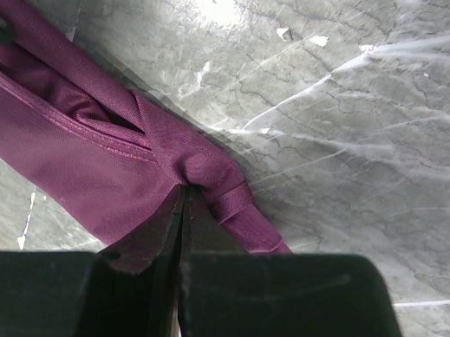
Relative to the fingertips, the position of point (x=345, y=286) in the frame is lower.
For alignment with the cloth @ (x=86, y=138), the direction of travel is left.
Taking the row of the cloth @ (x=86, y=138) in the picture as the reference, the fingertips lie below it.
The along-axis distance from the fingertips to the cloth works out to 16 mm.
